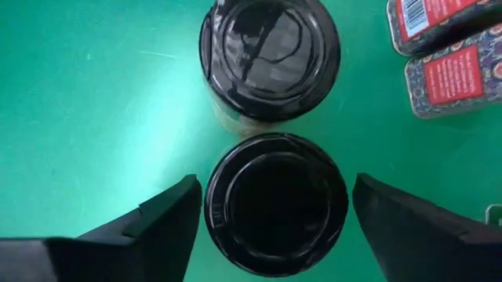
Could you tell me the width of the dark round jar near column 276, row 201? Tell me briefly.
4.3cm wide.
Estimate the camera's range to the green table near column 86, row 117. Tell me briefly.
16.8cm from the camera.
